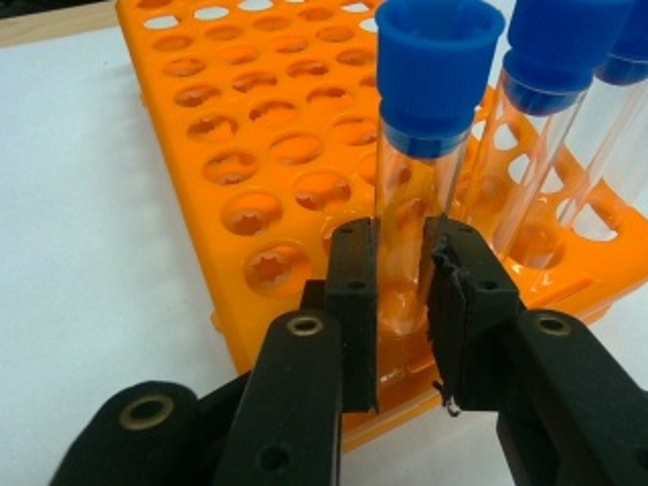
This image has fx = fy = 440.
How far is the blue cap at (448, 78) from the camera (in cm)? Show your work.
Real size ≈ 1.3 cm
Edges: (377, 78), (487, 78)
Apparent size = 487 - 377 = 110 px
Depth = focal length × real size / apparent size = 440 × 1.3 / 110 = 5.2 cm
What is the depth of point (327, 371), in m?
0.06
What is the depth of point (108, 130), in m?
0.23
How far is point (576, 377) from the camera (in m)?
0.06
